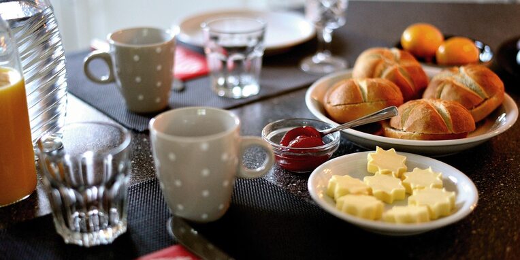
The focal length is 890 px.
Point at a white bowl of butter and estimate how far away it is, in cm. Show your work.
Position in the image: (391, 228)
Opposite edges: (307, 184), (476, 199)
Apparent size = sqrt((476 - 307)^2 + (199 - 184)^2) = 170 px
Physical size ≈ 16.7 cm
Depth = focal length * physical size / apparent size = 890 * 16.7 / 170 = 87.4 cm
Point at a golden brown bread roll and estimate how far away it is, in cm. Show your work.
Position in the image: (430, 120)
Opposite edges: (383, 123), (472, 118)
Apparent size = sqrt((472 - 383)^2 + (123 - 118)^2) = 89 px
Physical size ≈ 9.7 cm
Depth = focal length * physical size / apparent size = 890 * 9.7 / 89 = 97.0 cm
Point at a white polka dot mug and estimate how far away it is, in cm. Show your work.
Position in the image: (201, 160)
Opposite edges: (192, 107), (210, 220)
Apparent size = sqrt((210 - 192)^2 + (220 - 107)^2) = 114 px
Physical size ≈ 10.7 cm
Depth = focal length * physical size / apparent size = 890 * 10.7 / 114 = 83.5 cm
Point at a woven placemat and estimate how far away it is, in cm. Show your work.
Position in the image: (193, 92)
Opposite edges: (71, 92), (316, 78)
Apparent size = sqrt((316 - 71)^2 + (92 - 78)^2) = 245 px
Physical size ≈ 33.4 cm
Depth = focal length * physical size / apparent size = 890 * 33.4 / 245 = 121.3 cm
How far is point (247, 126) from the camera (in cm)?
108.8
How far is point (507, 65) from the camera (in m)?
1.232
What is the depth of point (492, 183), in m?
0.942
